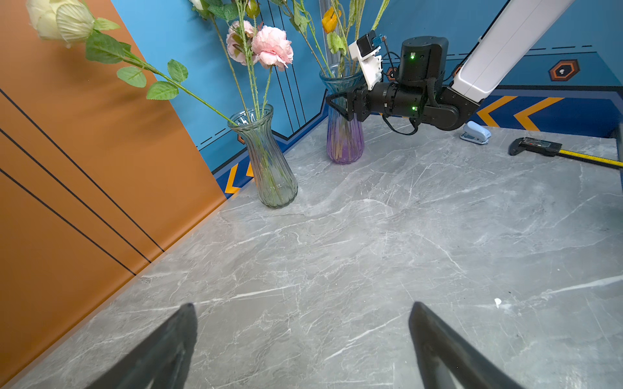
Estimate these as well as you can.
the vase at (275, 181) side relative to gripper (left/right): Left.
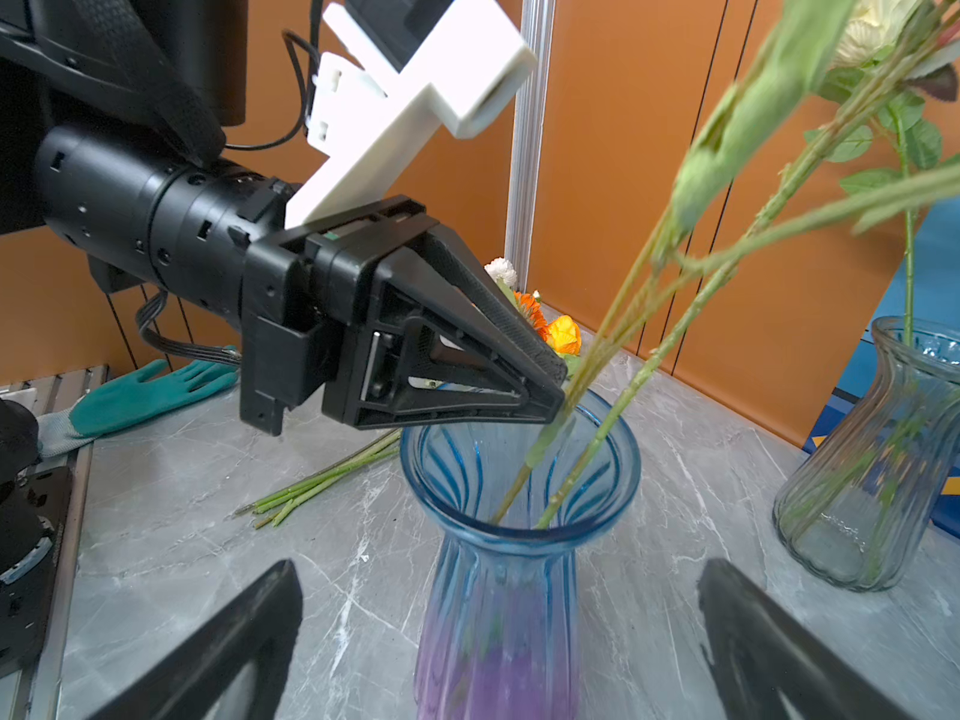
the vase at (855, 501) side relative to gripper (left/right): Right.
